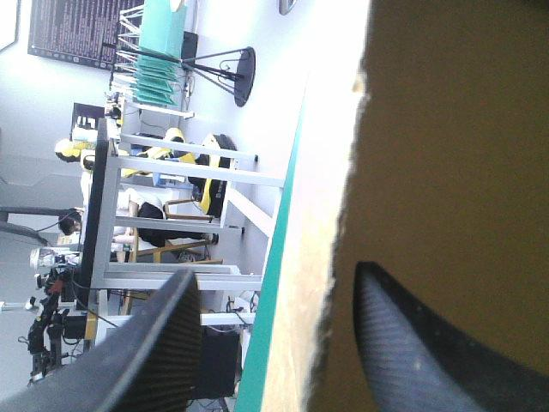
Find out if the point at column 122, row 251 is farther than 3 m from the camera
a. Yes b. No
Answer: a
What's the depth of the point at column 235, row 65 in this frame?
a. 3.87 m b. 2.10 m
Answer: a
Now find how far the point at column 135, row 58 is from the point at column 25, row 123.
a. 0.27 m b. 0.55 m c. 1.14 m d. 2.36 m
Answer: d
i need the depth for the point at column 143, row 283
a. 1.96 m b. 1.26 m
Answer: a
